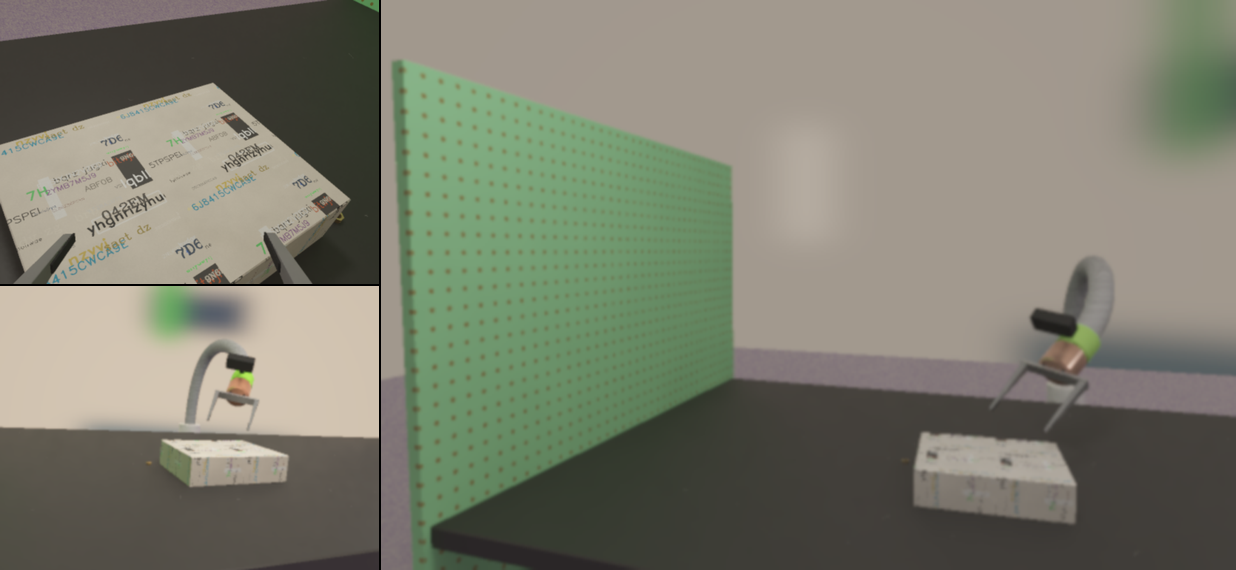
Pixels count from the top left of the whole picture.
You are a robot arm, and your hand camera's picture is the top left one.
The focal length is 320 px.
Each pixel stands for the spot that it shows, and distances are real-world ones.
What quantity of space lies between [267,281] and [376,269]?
0.309 feet

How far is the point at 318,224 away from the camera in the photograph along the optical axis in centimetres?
22.7

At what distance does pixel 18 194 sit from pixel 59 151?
0.042 metres

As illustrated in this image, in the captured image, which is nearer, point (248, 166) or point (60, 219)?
point (60, 219)

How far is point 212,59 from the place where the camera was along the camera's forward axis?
18.69 inches

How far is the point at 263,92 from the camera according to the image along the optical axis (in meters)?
0.426

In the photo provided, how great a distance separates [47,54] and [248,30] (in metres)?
0.331

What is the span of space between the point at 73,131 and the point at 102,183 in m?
0.058

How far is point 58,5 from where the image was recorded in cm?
206.0

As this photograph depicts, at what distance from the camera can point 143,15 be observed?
6.969ft

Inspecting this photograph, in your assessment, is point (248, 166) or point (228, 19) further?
point (228, 19)

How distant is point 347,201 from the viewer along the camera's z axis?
237 millimetres

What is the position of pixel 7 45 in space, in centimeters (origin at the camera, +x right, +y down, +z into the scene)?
(-24.0, -12.7, 42.8)

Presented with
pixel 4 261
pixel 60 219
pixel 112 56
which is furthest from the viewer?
pixel 112 56

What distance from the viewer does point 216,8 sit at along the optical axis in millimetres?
2378

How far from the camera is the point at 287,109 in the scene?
1.333 ft

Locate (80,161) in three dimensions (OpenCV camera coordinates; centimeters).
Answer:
(-7.8, 1.4, 23.1)
